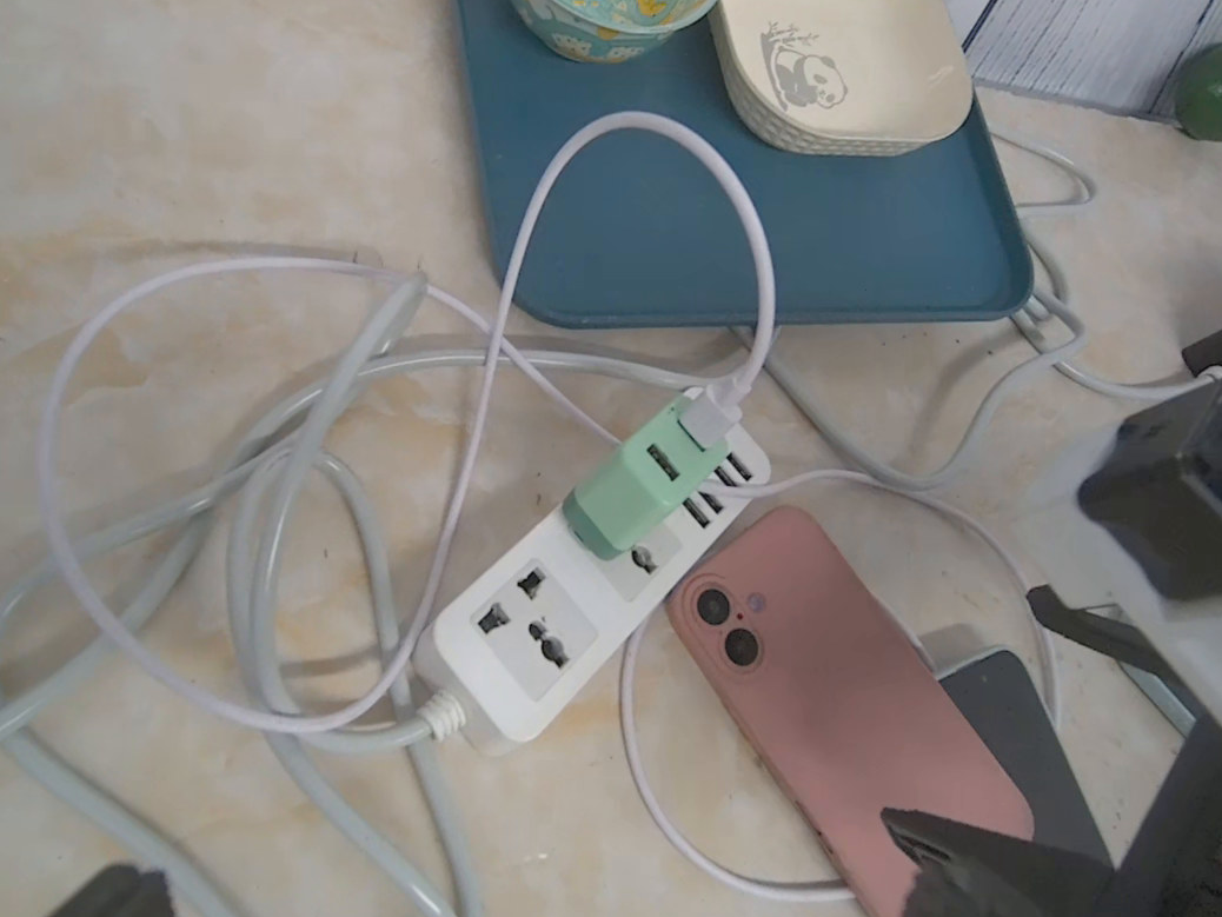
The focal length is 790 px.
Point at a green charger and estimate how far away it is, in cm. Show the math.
Position in the image: (645, 483)
Edges: (580, 540), (693, 436)
Size in pixels = √((693 − 580)² + (540 − 436)²) = 154 px
Physical size ≈ 4.9 cm
Distance = focal length × physical size / size in pixels = 790 × 4.9 / 154 = 25.1 cm
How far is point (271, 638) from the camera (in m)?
0.227
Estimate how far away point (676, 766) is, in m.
0.289
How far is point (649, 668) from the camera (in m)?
0.300
